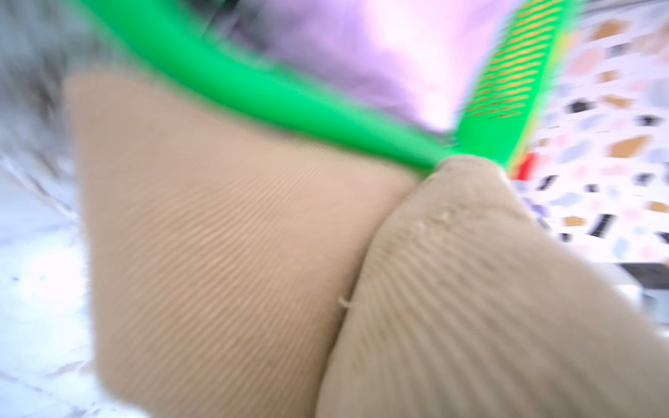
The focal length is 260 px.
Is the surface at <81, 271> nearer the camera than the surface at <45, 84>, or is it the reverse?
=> surface at <45, 84>
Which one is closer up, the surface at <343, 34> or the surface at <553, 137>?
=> surface at <343, 34>
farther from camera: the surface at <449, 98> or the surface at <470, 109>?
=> surface at <470, 109>
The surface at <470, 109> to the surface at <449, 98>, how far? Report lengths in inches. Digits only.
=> 3.7
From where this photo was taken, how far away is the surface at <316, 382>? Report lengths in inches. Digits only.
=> 2.7
